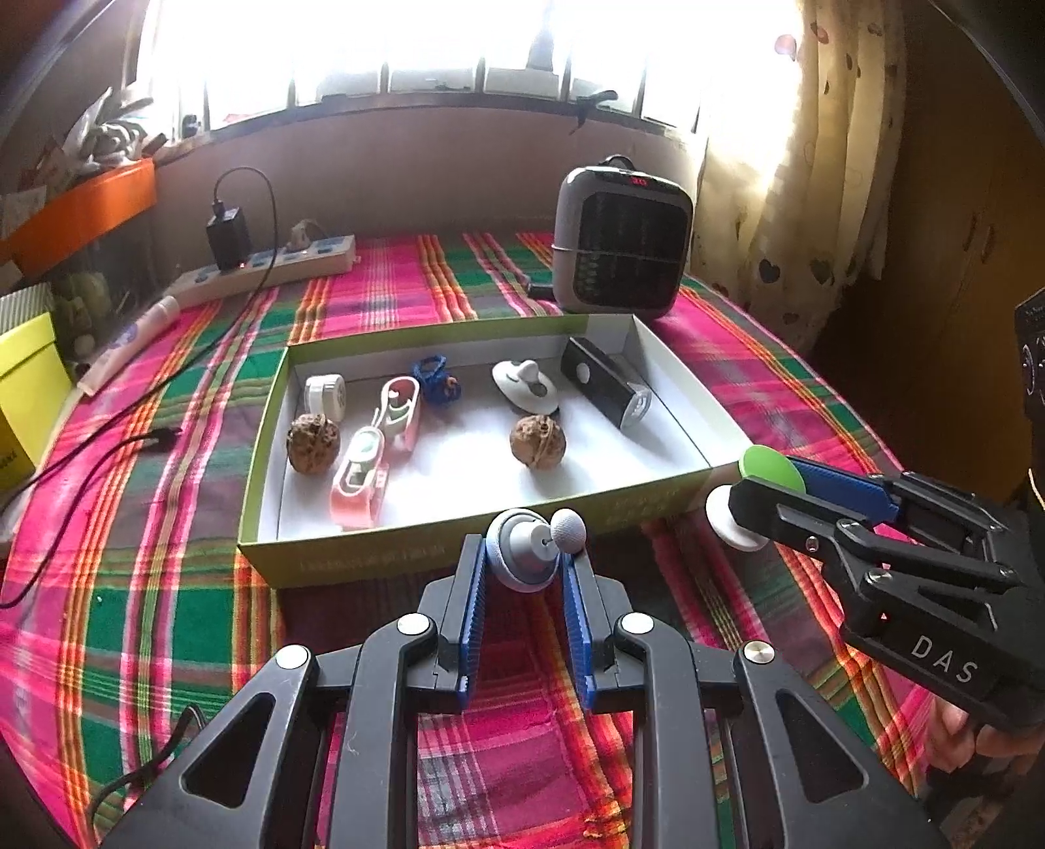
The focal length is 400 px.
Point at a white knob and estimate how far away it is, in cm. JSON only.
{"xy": [526, 386], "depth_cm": 22.5}
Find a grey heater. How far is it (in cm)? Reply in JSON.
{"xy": [620, 242], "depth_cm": 29.1}
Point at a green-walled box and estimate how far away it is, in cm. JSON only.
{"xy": [405, 555], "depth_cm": 14.7}
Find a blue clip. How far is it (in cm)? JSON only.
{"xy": [435, 379], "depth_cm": 22.7}
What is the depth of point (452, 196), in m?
0.509
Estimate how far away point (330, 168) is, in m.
0.423
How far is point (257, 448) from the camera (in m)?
0.154
